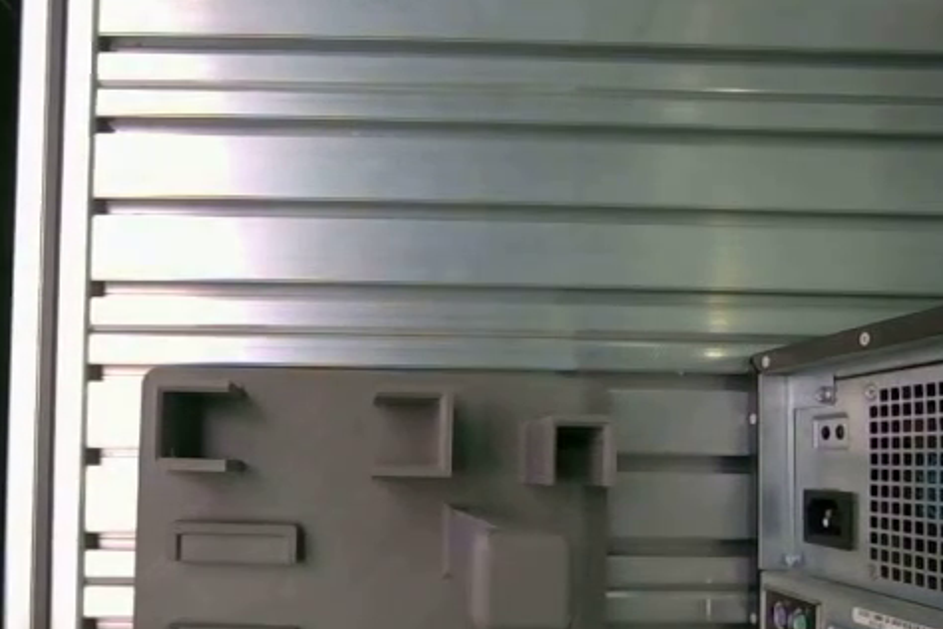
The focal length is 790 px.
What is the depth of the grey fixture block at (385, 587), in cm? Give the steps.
Real span ~ 21.8 cm
Endpoints: (136, 581), (605, 594)
Span in the image = sqrt((605 - 136)**2 + (594 - 581)**2) = 469 px
Distance from the camera = focal length * real span / span in the image = 790 * 21.8 / 469 = 36.7 cm
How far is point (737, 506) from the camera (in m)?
0.374
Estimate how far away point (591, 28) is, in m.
0.381
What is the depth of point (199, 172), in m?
0.377
